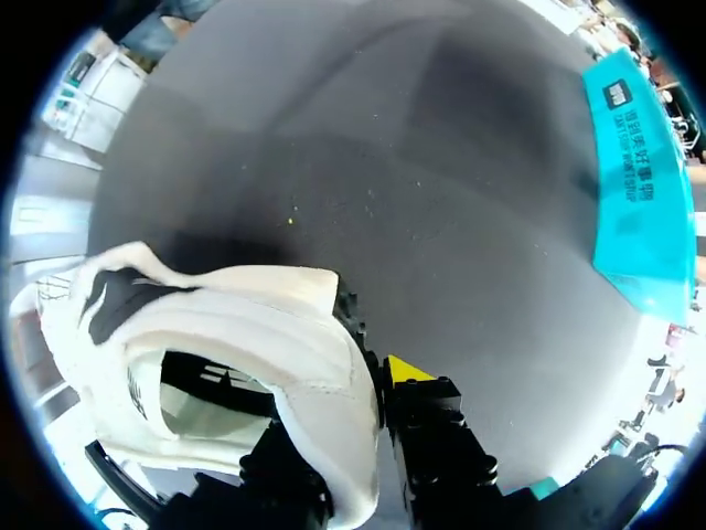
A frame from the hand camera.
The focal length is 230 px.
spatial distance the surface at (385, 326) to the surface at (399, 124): 15 cm
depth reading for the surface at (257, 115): 14 cm
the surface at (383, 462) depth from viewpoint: 18 cm
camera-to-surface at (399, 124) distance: 15 cm
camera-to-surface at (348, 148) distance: 15 cm
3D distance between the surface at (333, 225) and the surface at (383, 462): 23 cm
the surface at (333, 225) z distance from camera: 16 cm
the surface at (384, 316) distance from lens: 16 cm
